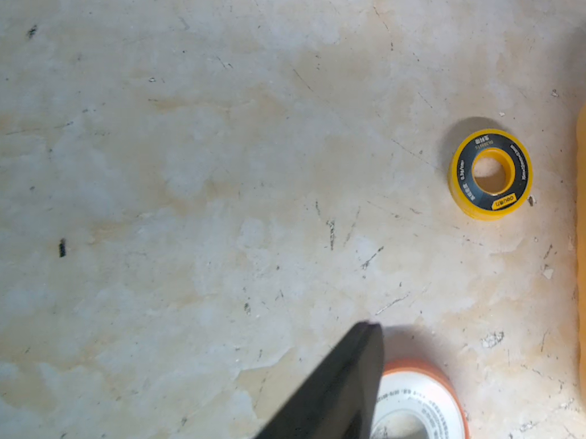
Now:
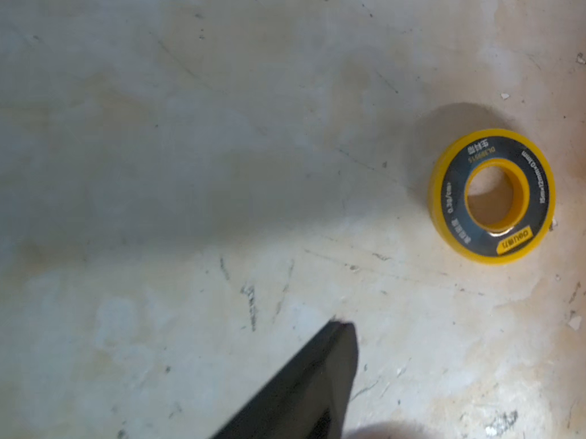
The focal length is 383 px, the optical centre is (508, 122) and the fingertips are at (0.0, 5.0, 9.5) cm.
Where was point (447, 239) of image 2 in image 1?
[459, 202]
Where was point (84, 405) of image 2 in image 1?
[228, 283]
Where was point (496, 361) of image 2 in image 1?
[489, 293]
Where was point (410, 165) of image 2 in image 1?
[437, 153]
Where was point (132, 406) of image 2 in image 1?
[254, 288]
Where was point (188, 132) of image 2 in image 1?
[304, 123]
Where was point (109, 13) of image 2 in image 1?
[269, 52]
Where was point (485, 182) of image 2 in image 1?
[486, 168]
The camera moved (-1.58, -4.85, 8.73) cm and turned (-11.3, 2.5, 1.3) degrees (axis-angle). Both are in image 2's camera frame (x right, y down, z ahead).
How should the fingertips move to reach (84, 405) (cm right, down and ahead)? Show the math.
Same point in image 1: (228, 283)
Lens distortion: small
Corrected for the turn = (228, 283) rotated by (11.3, -2.5, -1.3) degrees = (223, 210)
Shift in y = 210 - 405 = -195 px
Pixels from centre = 210 - 122 = 88 px
Depth = (focal length * move down - pixels from centre * move ahead) / shift = (383 * (-4.85) - 88 * 8.73) / (-195) = (-1857.55 - 768.24) / (-195) = -2625.79 / (-195) = 13.5 cm
Right of the camera: about -15.0 cm
Down from the camera: about 9.5 cm
Offset = (right, down, depth) - fingertips = (-15.0, 9.5, 13.5) - (0.0, 5.0, 9.5) = (-15.0, 4.5, 4.0) cm
Would closing now pinch that exact spot? no
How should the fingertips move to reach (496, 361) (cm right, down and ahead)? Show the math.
Same point in image 1: (489, 293)
Lens distortion: small
Corrected for the turn = (489, 293) rotated by (11.3, -2.5, -1.3) degrees = (477, 210)
Shift in y = 210 - 361 = -151 px
Pixels from centre = 210 - 122 = 88 px
Depth = (focal length * move down - pixels from centre * move ahead) / shift = (383 * (-4.85) - 88 * 8.73) / (-151) = (-1857.55 - 768.24) / (-151) = -2625.79 / (-151) = 17.4 cm
Right of the camera: about -0.5 cm
Down from the camera: about 10.2 cm
Offset = (right, down, depth) - fingertips = (-0.5, 10.2, 17.4) - (0.0, 5.0, 9.5) = (-0.5, 5.2, 7.9) cm
Would closing now pinch that exact spot? no
